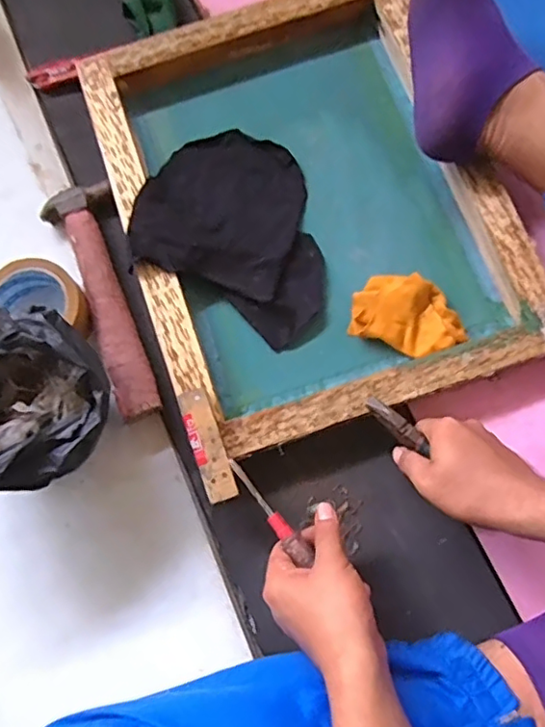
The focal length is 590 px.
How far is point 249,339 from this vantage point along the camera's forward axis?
600 mm

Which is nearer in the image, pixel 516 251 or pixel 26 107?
pixel 516 251

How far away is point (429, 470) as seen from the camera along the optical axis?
49.6 cm

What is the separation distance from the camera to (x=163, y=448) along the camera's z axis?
58.2 centimetres

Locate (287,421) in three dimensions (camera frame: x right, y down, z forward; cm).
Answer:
(1.4, 5.4, 55.1)

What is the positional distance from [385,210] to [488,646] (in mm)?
428

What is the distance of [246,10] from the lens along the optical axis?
25.51 inches

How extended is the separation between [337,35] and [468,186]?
0.765 feet

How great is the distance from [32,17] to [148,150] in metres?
0.219

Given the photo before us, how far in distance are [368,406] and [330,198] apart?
23.8cm

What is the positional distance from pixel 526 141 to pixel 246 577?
47.1 cm

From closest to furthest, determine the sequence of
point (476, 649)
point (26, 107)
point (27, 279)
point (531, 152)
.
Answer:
point (476, 649), point (531, 152), point (27, 279), point (26, 107)

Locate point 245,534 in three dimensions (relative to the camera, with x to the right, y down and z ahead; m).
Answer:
(-0.025, 0.156, 0.538)

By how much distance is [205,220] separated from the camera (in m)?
0.609

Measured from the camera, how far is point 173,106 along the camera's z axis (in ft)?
2.167

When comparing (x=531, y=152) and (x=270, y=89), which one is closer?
(x=531, y=152)

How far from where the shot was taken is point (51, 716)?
523 mm

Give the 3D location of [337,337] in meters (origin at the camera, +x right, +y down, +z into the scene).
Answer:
(0.065, -0.026, 0.590)

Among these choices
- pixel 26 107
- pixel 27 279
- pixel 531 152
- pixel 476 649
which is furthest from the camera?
pixel 26 107

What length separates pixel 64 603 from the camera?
1.805ft

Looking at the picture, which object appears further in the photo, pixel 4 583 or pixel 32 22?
pixel 32 22

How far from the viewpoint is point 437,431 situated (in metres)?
0.508

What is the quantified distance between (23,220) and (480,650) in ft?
2.007
